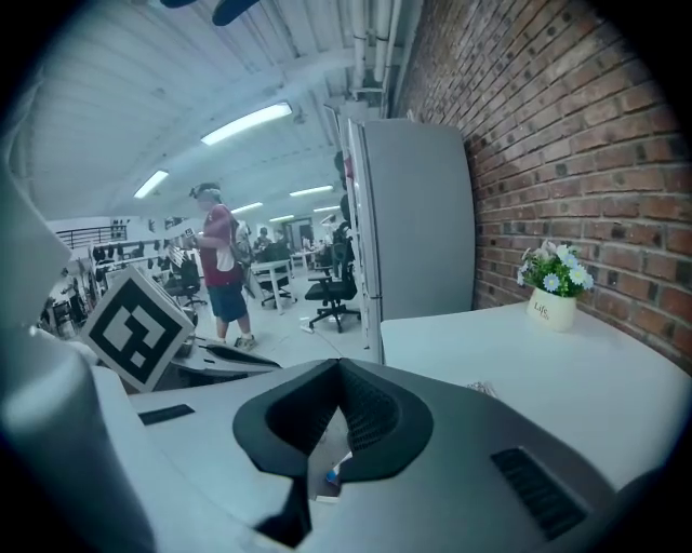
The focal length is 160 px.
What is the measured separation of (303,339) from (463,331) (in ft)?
5.34

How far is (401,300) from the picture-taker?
0.74 meters

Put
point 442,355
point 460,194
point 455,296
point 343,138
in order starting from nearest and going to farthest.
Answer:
point 442,355, point 460,194, point 455,296, point 343,138

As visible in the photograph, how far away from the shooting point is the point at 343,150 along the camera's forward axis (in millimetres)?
1072

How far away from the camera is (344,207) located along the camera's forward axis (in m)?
1.42

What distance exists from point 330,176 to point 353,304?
292.8cm

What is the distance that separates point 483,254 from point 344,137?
4.101 ft

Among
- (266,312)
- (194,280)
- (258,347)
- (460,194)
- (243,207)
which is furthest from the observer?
(243,207)

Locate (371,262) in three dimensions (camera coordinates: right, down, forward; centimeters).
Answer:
(12.1, -6.8, 72.0)

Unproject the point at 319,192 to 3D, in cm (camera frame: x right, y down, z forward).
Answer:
(-56.7, -194.9, 345.3)

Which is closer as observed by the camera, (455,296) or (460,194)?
(460,194)

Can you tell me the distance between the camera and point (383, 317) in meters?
0.77

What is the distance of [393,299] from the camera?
0.74 metres

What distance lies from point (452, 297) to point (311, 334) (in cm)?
147.6

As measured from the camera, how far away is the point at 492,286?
2.073ft

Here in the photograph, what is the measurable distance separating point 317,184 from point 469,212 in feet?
11.71

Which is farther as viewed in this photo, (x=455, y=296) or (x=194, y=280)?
(x=194, y=280)

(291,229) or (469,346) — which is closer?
(469,346)

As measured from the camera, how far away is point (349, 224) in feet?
5.31

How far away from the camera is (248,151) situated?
221.0 cm

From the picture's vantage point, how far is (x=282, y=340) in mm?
1659

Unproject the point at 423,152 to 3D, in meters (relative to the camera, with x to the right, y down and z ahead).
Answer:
(0.354, -0.564, 0.585)

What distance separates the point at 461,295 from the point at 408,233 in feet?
1.37
